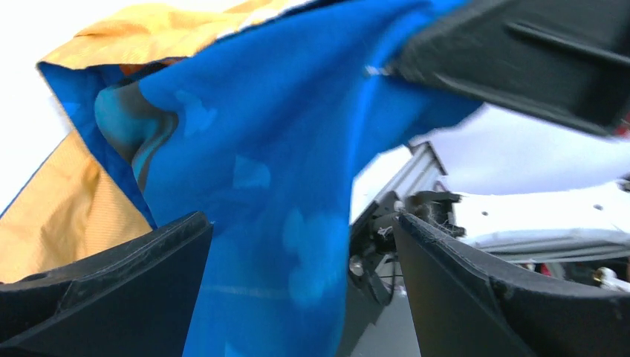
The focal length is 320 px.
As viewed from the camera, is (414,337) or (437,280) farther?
(414,337)

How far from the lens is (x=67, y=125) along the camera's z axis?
0.312 metres

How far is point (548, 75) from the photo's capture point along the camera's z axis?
0.109 meters

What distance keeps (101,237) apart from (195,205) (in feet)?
0.580

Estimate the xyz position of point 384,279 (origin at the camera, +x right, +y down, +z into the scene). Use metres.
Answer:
(0.120, 0.162, 0.540)

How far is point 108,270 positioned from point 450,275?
3.55 inches

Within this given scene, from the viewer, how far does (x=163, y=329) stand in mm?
104

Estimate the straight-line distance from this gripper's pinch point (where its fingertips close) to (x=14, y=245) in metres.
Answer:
0.271

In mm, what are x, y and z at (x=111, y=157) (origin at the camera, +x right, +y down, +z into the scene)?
(-192, -24, 305)

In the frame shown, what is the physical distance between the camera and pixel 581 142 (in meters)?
0.582

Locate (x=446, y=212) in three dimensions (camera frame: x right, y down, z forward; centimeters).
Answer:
(17.8, 4.0, 43.0)

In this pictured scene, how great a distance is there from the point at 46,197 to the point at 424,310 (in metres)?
0.330

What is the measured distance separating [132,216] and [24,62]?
17.6cm

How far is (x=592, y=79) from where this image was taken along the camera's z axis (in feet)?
0.364

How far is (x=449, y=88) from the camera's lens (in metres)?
0.106

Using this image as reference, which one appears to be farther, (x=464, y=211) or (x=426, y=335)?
(x=464, y=211)

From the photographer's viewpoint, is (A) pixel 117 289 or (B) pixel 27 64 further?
(B) pixel 27 64

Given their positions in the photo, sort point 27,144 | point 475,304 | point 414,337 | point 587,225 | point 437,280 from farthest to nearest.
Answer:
point 414,337 > point 587,225 > point 27,144 > point 437,280 > point 475,304

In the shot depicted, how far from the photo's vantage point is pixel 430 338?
105 mm

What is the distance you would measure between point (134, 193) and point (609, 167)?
77.9 cm

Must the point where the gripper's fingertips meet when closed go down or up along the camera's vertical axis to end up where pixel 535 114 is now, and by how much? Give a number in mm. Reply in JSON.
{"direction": "up", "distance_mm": 41}

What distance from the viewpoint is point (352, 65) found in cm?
11.5

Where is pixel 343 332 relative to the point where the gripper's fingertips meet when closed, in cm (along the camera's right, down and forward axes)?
(4.8, 19.4, 30.4)

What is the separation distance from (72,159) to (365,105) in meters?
0.316

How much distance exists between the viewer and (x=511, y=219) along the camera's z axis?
0.402 meters

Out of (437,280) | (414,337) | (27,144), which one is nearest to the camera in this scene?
(437,280)

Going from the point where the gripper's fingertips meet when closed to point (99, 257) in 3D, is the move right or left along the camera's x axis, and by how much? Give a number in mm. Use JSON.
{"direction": "left", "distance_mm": 55}
